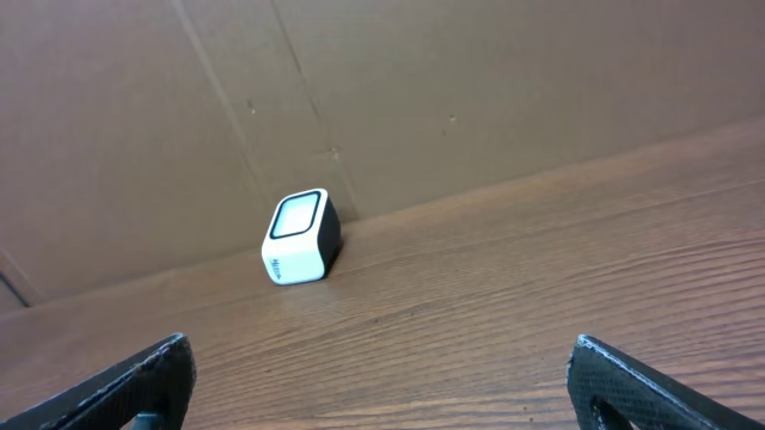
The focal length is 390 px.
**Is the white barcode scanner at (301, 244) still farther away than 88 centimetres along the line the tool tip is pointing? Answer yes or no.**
No

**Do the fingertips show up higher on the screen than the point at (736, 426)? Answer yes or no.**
Yes

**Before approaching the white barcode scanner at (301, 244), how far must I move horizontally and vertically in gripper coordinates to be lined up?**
Left 4 inches, down 7 inches

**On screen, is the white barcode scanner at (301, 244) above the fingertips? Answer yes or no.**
Yes

